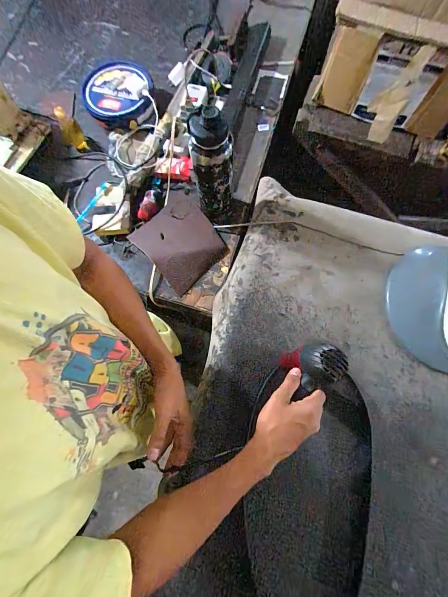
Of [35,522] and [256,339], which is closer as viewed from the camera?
[35,522]

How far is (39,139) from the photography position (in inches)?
32.30

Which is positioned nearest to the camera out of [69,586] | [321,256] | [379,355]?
[69,586]

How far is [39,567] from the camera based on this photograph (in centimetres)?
21.4

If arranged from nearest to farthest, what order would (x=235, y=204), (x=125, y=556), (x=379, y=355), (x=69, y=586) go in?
(x=69, y=586) → (x=125, y=556) → (x=379, y=355) → (x=235, y=204)

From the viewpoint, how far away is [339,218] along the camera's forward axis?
70.3 centimetres

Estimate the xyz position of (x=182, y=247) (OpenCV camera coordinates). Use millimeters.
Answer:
(-106, -130, 727)

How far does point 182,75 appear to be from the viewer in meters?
0.838

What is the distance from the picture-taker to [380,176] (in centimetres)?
89.4

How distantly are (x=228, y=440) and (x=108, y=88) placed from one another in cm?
95.8

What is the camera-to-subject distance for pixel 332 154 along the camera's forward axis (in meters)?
0.882

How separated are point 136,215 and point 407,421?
2.581ft

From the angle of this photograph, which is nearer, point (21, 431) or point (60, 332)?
point (21, 431)

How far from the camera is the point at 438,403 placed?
59.0 centimetres

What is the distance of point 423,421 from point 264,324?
15.19 inches

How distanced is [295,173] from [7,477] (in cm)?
107.5

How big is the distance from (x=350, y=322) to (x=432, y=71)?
58.0 cm

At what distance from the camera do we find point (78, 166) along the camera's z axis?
0.826 meters

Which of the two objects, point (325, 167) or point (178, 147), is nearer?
point (178, 147)

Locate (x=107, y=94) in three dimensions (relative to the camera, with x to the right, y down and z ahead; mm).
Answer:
(-329, -575, 800)

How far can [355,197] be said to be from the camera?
1017 millimetres

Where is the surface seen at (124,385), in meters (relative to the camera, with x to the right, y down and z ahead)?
(-0.141, 0.124, 0.400)

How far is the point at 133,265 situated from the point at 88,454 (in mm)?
520
